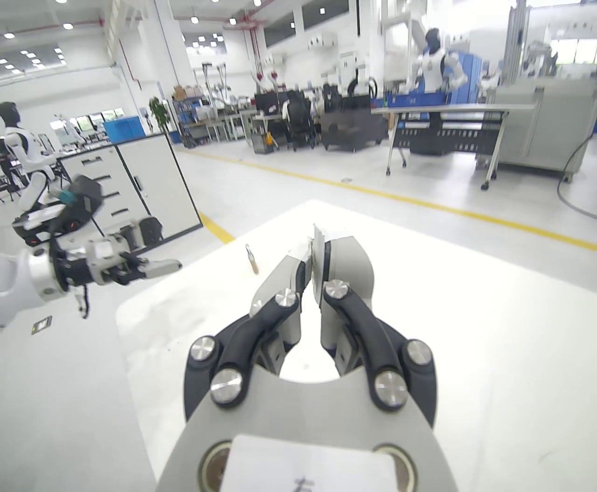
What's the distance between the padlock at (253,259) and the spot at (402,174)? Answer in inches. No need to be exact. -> 101in.
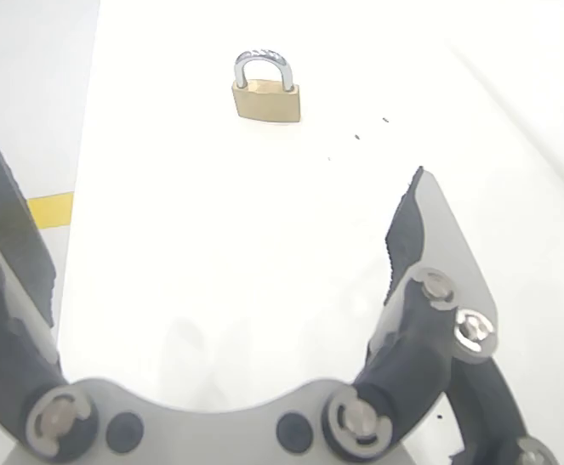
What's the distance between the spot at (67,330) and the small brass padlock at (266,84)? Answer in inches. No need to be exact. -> 8in.
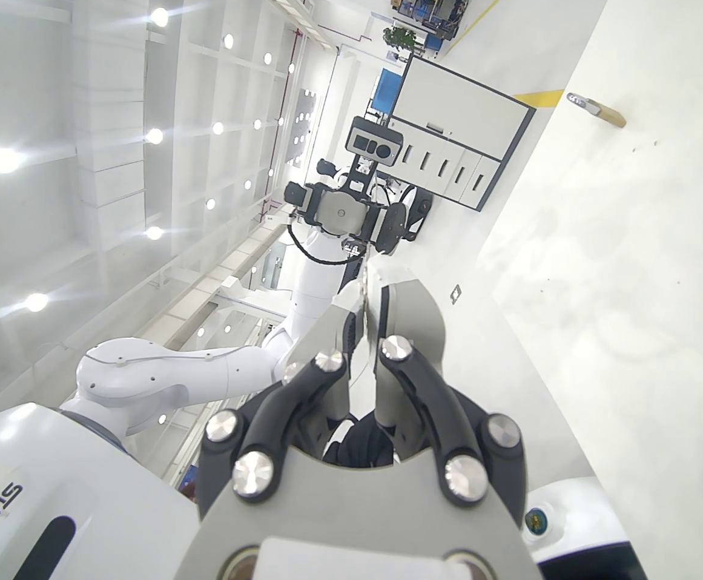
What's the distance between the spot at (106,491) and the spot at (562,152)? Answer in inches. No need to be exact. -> 26in.
